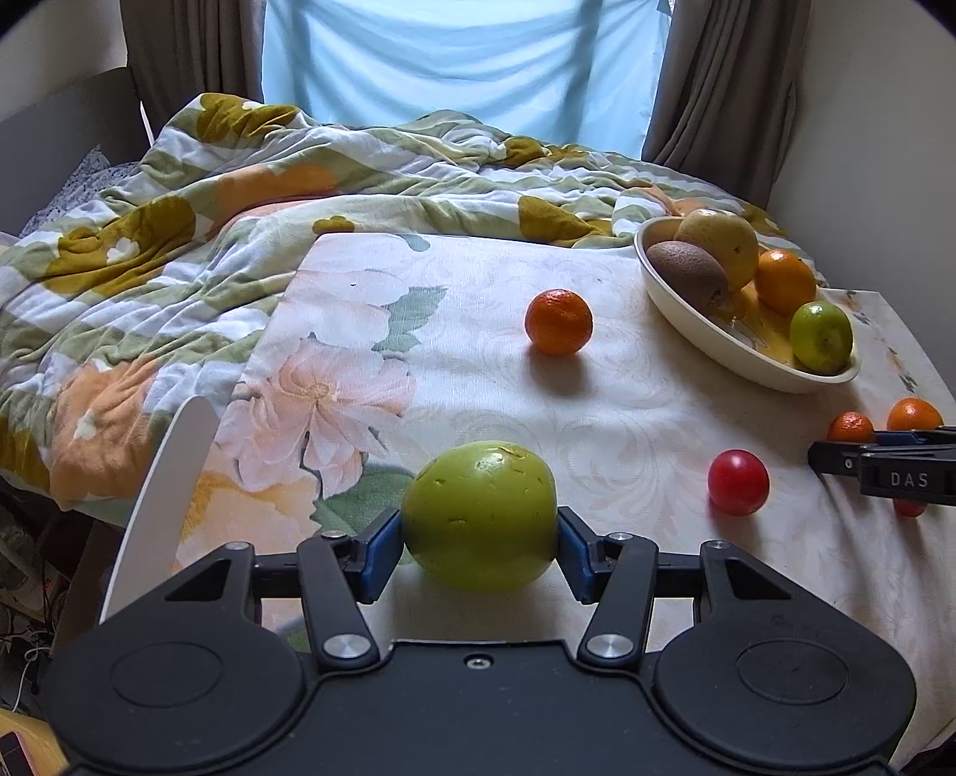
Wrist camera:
Question: Suppose a cable pulls the green apple and the mandarin seen at (558, 323) toward the lens at the same speed. Does the green apple arrive first? Format: JSON
Answer: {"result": "yes"}

Question: Advising a photographer using on-camera flash on two matching objects: which risks being overexposed, the mandarin seen at (558, 323) or the green apple? Format: JSON
Answer: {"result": "the green apple"}

Question: Swiping on a touchscreen showing this image from the red tomato seen at (738, 481) straight over to the green apple, would the swipe go right or left? Format: JSON
Answer: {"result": "left"}

Question: If the picture were gradually cropped from its left side, which of the red tomato seen at (738, 481) or the green apple would survive longer? Format: JSON
Answer: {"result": "the red tomato"}

Question: A curtain is lowered over the photo from its top edge. Which of the red tomato seen at (738, 481) or the mandarin seen at (558, 323) gets covered first? Format: JSON
Answer: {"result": "the mandarin"}

